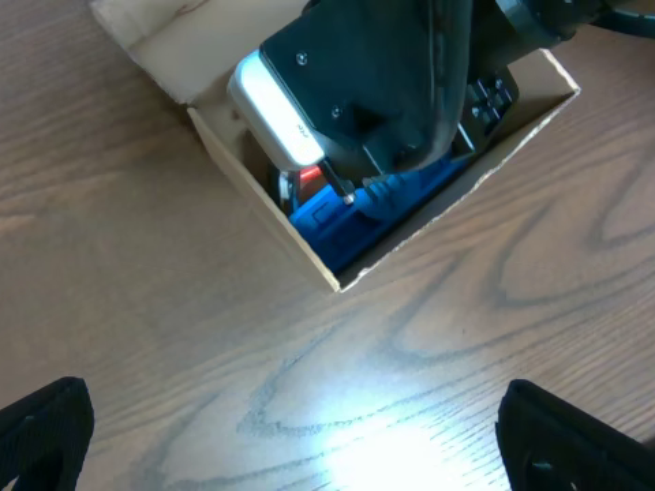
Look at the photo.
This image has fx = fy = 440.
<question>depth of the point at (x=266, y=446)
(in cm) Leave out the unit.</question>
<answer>33</answer>
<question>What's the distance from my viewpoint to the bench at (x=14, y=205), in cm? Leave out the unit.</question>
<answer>32</answer>
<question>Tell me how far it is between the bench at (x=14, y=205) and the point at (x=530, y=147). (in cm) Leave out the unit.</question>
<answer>41</answer>
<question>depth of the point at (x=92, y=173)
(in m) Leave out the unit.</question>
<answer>0.33</answer>
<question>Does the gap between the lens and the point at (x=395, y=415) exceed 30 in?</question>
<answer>no</answer>
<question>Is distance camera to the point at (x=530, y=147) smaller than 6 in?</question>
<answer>no</answer>
